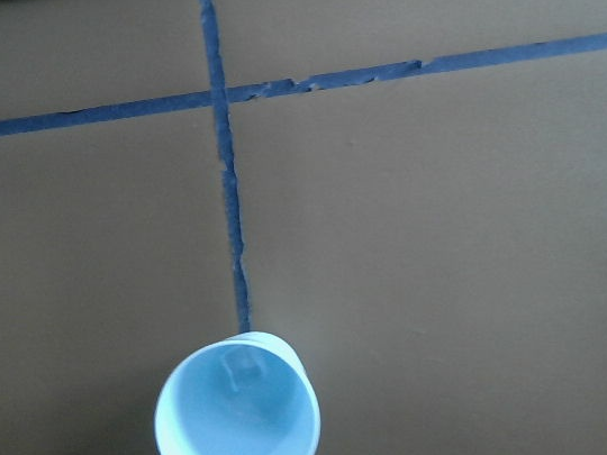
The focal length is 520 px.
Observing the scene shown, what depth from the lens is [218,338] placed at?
0.328m

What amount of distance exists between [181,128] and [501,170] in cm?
20.3

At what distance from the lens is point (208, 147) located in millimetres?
330

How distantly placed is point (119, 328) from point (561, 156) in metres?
0.298

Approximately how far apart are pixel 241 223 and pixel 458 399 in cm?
17.4

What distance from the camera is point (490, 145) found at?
0.325 m

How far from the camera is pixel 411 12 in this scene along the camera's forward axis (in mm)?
327

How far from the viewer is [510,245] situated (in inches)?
12.76

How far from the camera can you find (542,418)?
322mm

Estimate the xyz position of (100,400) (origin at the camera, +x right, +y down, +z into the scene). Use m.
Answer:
(-0.129, 0.110, 0.329)

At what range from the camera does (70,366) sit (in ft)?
1.084

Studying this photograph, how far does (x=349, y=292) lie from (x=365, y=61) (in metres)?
0.146

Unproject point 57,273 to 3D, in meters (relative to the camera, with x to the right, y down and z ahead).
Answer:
(-0.157, 0.030, 0.331)

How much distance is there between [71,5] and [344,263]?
0.796 ft

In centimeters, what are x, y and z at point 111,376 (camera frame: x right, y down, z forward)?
(-12.2, 9.5, 33.0)

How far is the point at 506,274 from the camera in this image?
1.063ft

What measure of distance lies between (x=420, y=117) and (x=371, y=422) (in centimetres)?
19.3

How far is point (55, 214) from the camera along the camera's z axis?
33.2 cm
